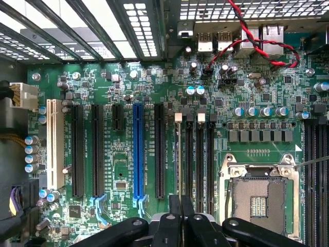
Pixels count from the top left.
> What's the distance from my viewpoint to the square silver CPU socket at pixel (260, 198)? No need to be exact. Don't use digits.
Nineteen centimetres
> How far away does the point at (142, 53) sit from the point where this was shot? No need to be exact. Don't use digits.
Eighteen centimetres
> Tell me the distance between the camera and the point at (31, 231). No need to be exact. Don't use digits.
Nineteen centimetres
